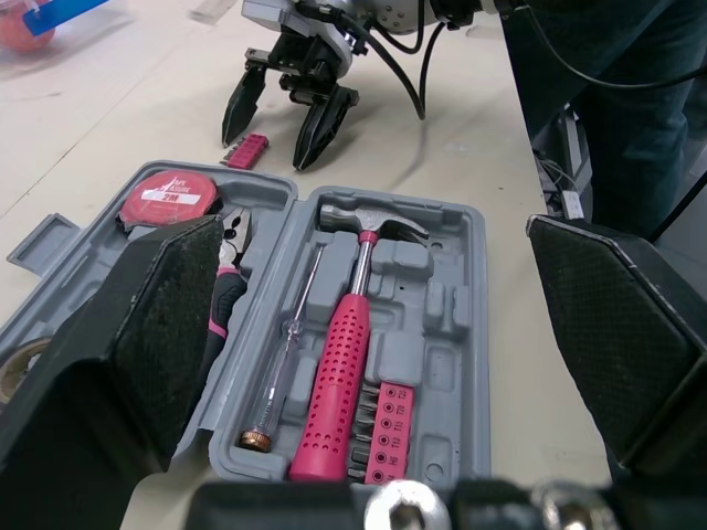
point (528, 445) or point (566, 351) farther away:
point (528, 445)
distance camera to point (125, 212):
28.3 centimeters
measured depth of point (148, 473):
6.8 centimeters
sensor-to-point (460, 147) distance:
39.7 centimeters
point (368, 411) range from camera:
20.5 centimeters
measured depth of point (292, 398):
21.1 centimeters
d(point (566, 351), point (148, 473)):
7.6 centimeters
